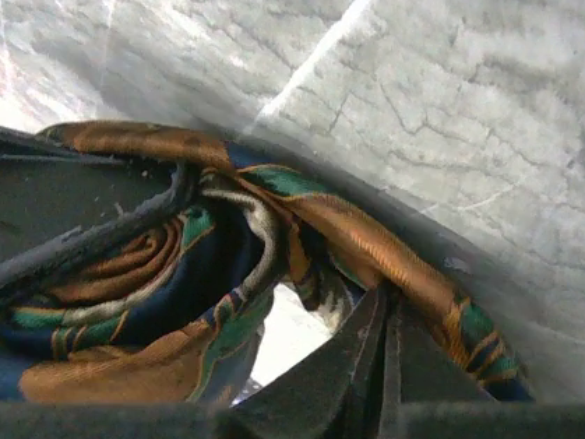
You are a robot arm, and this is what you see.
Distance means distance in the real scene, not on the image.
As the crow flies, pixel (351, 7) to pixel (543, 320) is 7.1 centimetres.
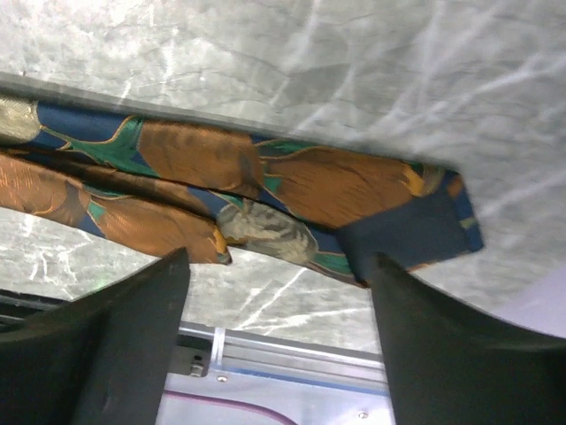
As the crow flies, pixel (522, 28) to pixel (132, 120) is 13.0 centimetres.
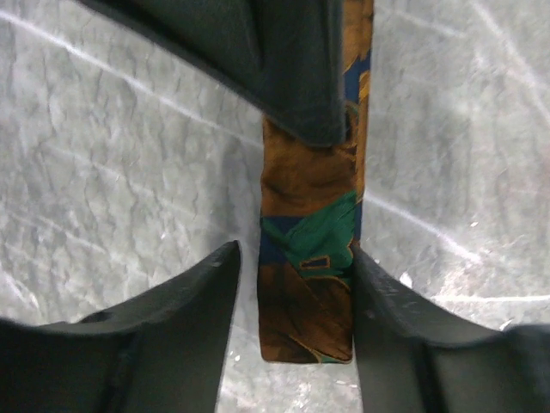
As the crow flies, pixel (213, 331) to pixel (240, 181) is 7.3 centimetres.
